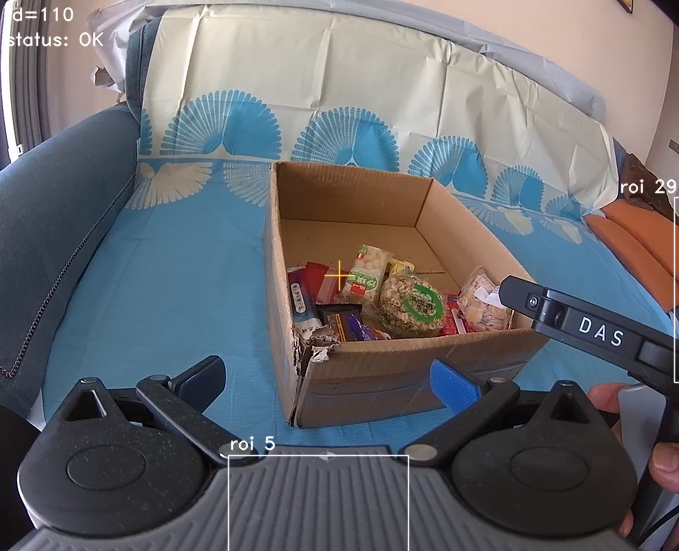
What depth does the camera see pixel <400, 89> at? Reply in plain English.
Relative to the camera, pixel <400, 89> sits at a depth of 66.1 centimetres.
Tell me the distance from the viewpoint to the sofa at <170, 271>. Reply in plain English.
The image puts the sofa at <170, 271> at a depth of 40.8 centimetres.
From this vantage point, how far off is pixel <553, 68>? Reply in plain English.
The camera is separated from pixel <553, 68> by 70.1 centimetres.
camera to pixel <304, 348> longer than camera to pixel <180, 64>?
nope
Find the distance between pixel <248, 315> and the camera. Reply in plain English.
The depth at pixel <248, 315> is 38.0 centimetres.
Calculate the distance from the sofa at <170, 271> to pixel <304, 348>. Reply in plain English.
Pixel <304, 348> lies at a distance from the sofa at <170, 271> of about 29.7 centimetres.
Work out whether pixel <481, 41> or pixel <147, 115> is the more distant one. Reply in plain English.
Of the pair pixel <481, 41> and pixel <147, 115>, the one farther out is pixel <481, 41>.
